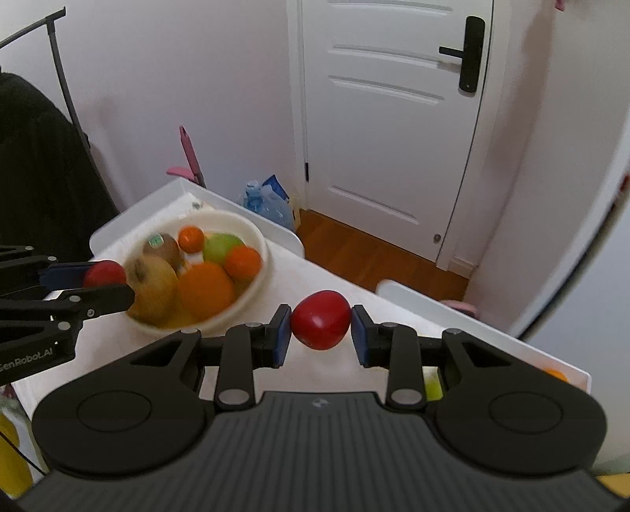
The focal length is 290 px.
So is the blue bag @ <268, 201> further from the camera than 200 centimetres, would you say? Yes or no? no
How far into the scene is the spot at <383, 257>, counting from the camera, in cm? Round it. 139 centimetres
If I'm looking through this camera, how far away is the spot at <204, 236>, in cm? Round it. 38 centimetres
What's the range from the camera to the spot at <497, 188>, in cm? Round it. 94 centimetres
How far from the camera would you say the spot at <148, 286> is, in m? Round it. 0.26 metres
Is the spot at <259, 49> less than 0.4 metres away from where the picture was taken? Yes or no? no
